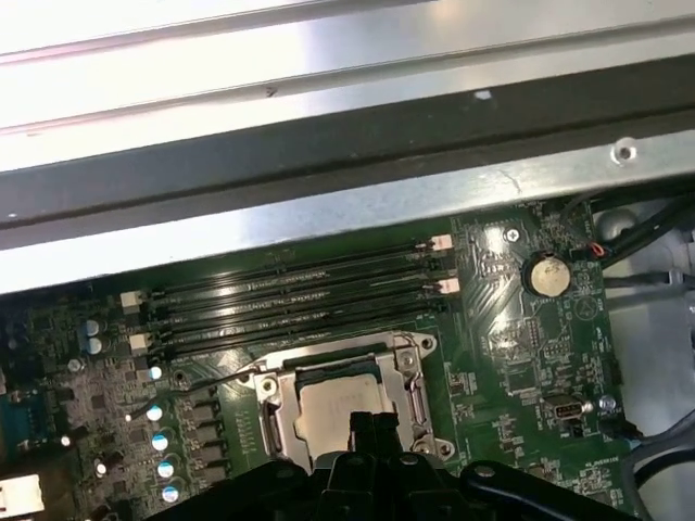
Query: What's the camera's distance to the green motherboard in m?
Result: 0.220 m.
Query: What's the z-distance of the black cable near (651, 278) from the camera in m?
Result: 0.237 m.
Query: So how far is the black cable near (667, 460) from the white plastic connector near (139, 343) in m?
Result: 0.277 m.
